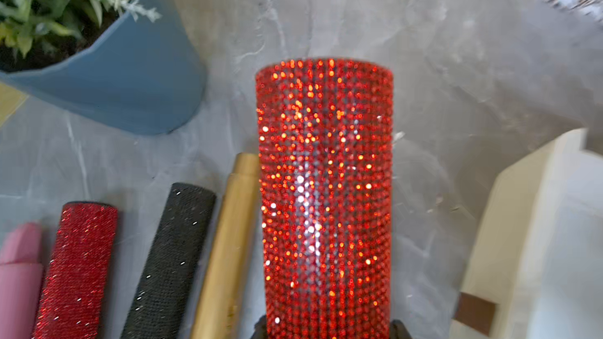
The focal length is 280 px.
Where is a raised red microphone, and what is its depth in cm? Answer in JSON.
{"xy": [324, 207], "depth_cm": 6.9}
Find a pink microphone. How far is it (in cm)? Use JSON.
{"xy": [1, 305], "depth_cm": 21.7}
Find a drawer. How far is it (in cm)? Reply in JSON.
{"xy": [563, 271], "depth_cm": 24.1}
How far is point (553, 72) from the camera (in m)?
0.295
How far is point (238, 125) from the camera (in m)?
0.291
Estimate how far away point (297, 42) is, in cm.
31.3
